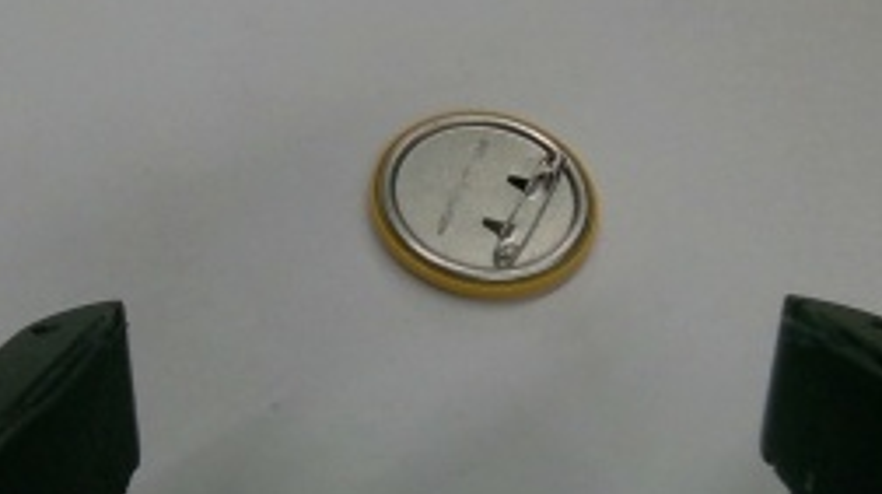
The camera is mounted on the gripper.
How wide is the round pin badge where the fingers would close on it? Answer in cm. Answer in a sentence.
The real width of the round pin badge is roughly 4.4 cm.
